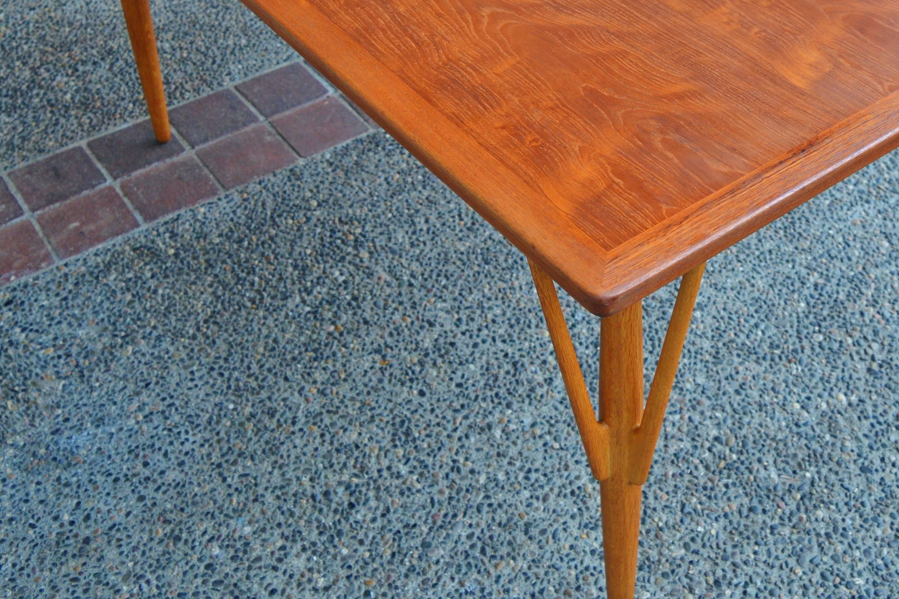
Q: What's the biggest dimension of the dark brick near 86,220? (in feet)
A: 0.6 ft.
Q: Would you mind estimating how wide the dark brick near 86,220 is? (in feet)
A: 0.4 ft.
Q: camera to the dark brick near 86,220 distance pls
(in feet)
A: 10.7 ft.
